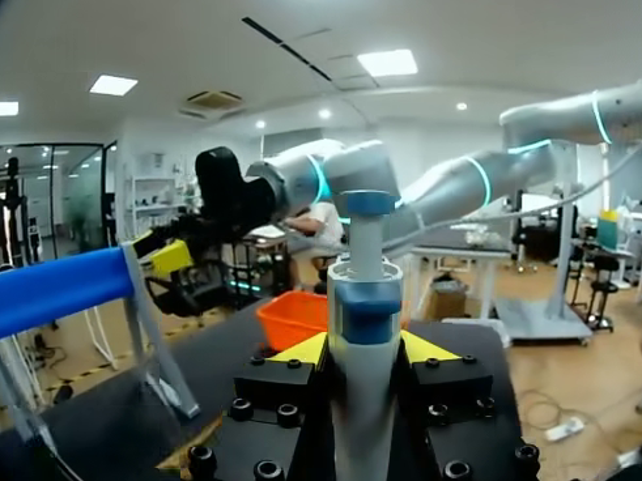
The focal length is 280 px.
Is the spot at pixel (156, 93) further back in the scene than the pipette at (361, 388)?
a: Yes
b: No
a
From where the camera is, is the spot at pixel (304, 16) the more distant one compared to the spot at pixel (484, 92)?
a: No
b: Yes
a
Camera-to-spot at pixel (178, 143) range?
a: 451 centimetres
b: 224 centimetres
a
